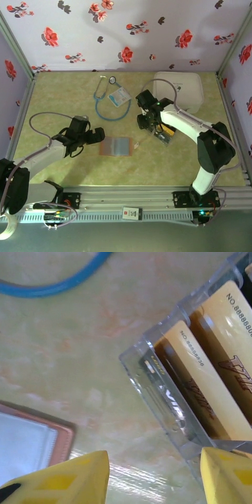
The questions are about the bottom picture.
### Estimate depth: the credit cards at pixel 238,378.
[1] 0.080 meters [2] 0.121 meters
2

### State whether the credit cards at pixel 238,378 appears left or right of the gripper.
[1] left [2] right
2

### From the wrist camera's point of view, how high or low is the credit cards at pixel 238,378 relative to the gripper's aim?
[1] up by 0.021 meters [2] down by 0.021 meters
1

